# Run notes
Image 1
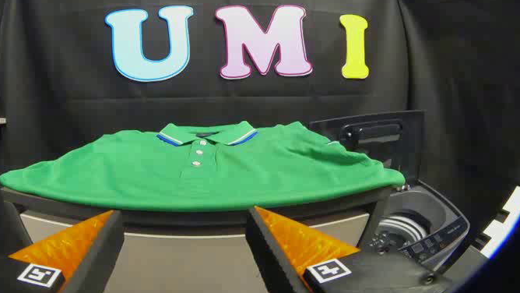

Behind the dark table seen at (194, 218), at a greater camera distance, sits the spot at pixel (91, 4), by 16.4 inches.
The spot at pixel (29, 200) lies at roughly 6.8 inches from the camera.
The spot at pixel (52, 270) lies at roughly 2.3 inches from the camera.
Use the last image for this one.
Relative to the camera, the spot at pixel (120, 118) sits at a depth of 31.1 inches.
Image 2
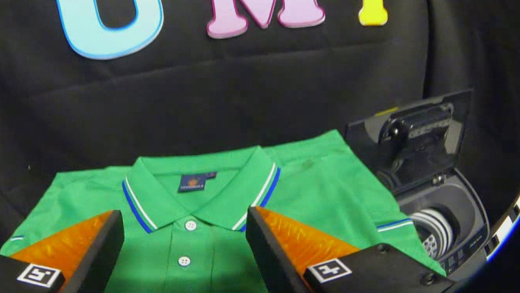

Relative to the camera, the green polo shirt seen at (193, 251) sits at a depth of 7.2 inches.
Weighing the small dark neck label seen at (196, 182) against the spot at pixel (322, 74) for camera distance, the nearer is the small dark neck label seen at (196, 182).
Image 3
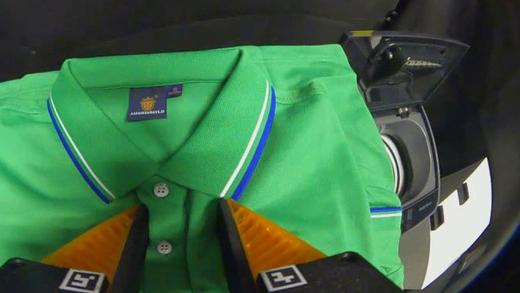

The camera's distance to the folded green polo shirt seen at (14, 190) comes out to 4.4 inches.
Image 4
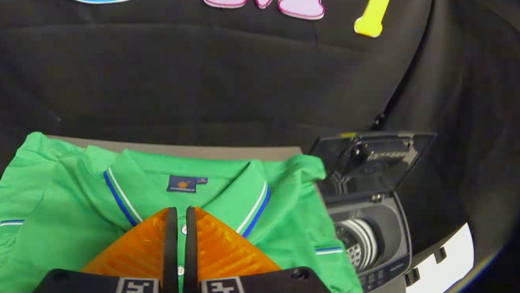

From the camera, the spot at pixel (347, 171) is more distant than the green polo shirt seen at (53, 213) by 12.3 inches.
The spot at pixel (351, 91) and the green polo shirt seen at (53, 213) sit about 39.0 inches from each other.
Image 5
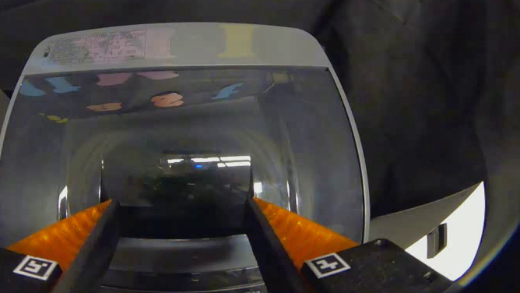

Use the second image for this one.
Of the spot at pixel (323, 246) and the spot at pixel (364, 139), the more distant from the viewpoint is the spot at pixel (364, 139).
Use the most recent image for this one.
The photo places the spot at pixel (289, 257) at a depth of 4.0 inches.
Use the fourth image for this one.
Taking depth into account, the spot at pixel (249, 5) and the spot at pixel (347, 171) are 20.2 inches apart.
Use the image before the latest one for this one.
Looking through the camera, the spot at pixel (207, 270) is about 3.3 inches away.
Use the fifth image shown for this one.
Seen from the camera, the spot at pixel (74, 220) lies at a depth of 4.1 inches.
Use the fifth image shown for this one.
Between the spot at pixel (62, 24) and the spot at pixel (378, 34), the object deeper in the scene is the spot at pixel (378, 34).
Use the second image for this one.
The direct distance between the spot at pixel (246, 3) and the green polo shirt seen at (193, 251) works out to 26.1 inches.
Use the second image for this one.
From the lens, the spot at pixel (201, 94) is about 27.0 inches away.
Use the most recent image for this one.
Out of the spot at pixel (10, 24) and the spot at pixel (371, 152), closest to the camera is the spot at pixel (10, 24).
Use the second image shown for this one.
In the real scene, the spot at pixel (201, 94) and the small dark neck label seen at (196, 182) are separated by 19.2 inches, point to point.
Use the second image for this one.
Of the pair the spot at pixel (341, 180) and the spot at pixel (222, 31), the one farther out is the spot at pixel (222, 31).
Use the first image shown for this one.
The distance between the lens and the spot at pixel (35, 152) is 27.2 inches.
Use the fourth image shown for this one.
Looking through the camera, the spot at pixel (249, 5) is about 22.6 inches away.
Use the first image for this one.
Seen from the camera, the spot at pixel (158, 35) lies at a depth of 29.4 inches.
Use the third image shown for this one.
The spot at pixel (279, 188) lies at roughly 6.1 inches from the camera.
